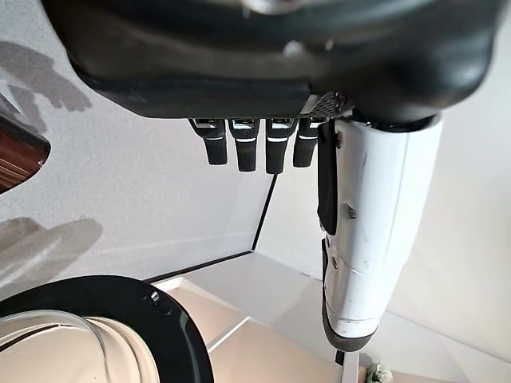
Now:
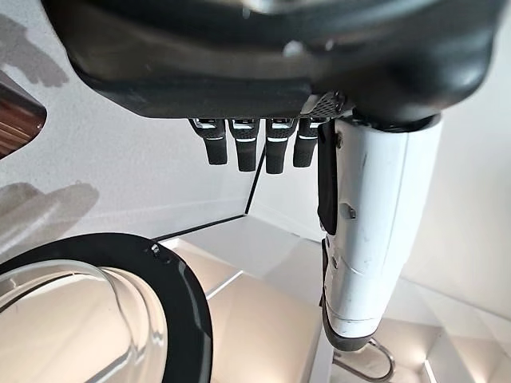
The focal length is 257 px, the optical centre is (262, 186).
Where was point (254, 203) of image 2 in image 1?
[261, 239]
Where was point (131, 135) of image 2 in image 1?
[140, 169]
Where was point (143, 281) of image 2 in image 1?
[137, 334]
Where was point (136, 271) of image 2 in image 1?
[130, 322]
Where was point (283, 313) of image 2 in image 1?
[293, 369]
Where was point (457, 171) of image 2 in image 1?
[476, 210]
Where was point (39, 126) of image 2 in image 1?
[40, 162]
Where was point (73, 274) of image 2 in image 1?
[58, 325]
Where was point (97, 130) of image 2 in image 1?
[106, 164]
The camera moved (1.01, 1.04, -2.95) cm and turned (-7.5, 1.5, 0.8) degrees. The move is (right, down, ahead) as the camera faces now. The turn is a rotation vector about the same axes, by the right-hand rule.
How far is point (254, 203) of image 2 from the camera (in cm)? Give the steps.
Match in image 1: (261, 239)
Lens distortion: small
Without the rotation = (261, 239) rotated by (7.5, -1.5, -0.8) degrees = (255, 205)
Disparity in y = 205 - 203 = 2 px, too small to triangulate
Estimated depth ~ 184.0 cm
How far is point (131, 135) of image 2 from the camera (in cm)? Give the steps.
Match in image 1: (140, 169)
Lens distortion: small
Without the rotation = (140, 169) rotated by (7.5, -1.5, -0.8) degrees = (129, 136)
Disparity in x = 129 - 131 = -2 px, too small to triangulate
Estimated depth ~ 76.7 cm
